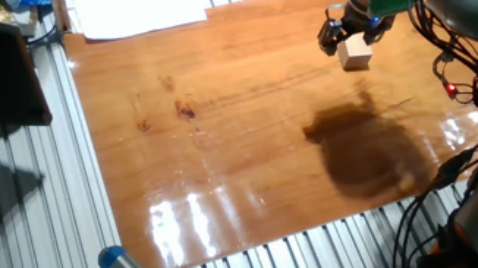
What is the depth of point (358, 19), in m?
1.21
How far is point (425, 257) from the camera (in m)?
0.99
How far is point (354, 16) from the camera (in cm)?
120.8
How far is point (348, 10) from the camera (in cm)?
121.6
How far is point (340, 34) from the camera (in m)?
1.27
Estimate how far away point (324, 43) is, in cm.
126.7
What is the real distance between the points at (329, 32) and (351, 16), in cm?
5.3
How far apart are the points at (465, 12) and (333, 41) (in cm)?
44.8
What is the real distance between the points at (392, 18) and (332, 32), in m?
0.13
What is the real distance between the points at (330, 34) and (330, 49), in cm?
6.8
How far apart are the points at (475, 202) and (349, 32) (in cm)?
45.5
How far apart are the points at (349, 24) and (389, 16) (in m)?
0.09
